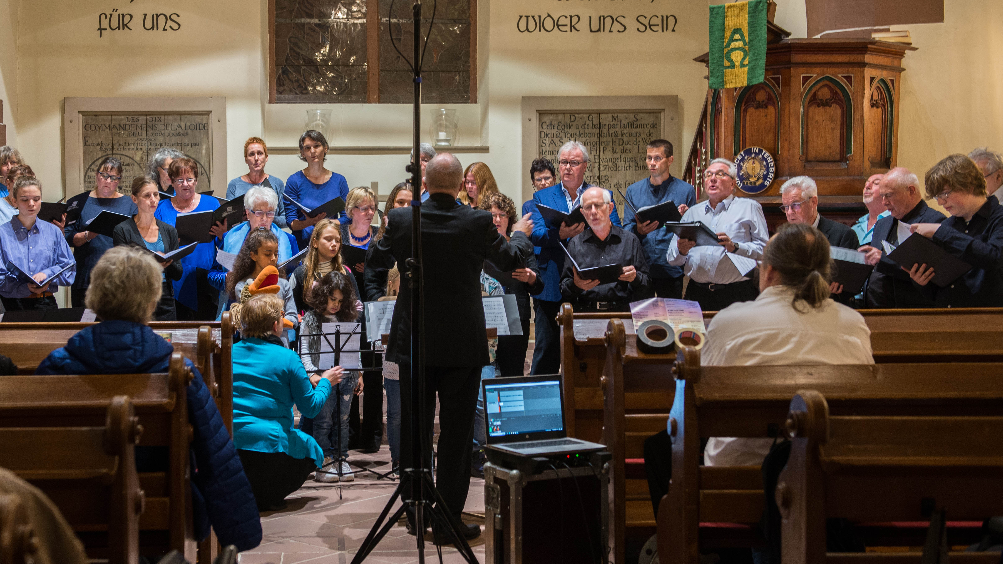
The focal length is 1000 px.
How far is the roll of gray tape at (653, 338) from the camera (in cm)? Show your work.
Edges: (636, 336), (675, 336)
Real size ≈ 13.3 cm
Apparent size = 675 − 636 = 39 px
Depth = focal length × real size / apparent size = 1000 × 13.3 / 39 = 341.0 cm
